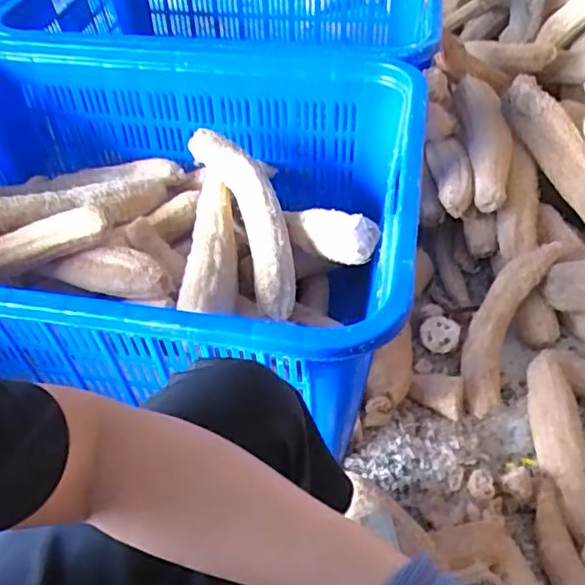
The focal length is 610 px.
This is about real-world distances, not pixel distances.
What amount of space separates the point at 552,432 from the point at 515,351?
20.6 cm

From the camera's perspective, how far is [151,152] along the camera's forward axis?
3.709 feet

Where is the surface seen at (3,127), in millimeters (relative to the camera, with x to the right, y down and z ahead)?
(-527, -301, 1104)

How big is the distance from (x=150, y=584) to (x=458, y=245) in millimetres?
873

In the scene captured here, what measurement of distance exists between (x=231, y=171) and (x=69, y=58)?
0.363m

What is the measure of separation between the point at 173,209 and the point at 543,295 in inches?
25.33

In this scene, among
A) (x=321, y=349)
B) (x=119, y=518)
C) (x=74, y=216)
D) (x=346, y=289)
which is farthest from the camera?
(x=346, y=289)

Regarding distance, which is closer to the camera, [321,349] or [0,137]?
[321,349]

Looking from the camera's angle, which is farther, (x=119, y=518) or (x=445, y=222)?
(x=445, y=222)

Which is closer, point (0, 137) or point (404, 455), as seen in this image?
point (404, 455)

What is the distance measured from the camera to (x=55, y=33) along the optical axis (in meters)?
1.049

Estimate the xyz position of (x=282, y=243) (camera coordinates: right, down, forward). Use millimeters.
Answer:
(-15, -74, 920)

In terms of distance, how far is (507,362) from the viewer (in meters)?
1.054

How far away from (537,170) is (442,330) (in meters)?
0.364

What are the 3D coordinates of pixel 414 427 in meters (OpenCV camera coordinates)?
(0.186, 0.206, 0.925)

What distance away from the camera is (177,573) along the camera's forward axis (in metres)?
0.446

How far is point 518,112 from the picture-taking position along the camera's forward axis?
3.541 feet

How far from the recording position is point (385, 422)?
0.918 metres

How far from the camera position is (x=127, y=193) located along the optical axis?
3.220ft

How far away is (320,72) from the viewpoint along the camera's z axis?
0.967m

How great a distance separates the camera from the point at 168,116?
3.561 feet

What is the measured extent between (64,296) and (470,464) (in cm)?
60.4

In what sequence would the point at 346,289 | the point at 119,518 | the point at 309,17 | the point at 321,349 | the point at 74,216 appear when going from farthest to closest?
the point at 309,17
the point at 346,289
the point at 74,216
the point at 321,349
the point at 119,518
